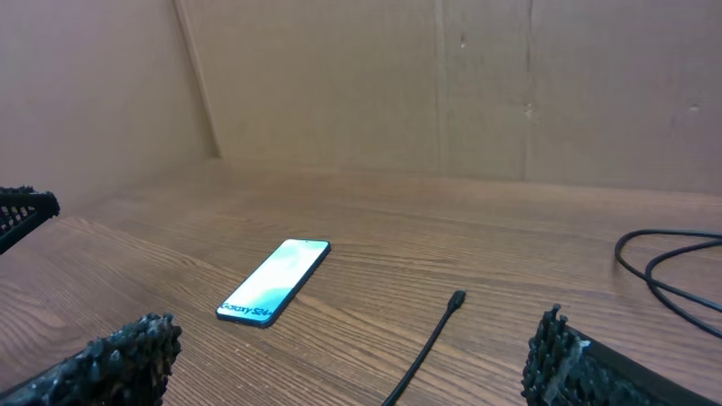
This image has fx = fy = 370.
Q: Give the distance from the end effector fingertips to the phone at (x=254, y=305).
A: 34.1 cm
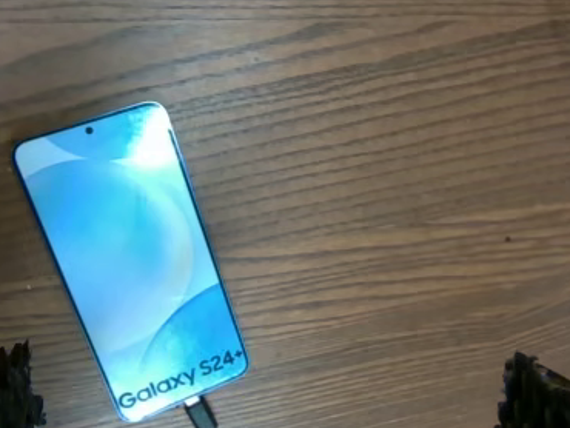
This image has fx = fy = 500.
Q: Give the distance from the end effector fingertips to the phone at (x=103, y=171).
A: 17.5 cm
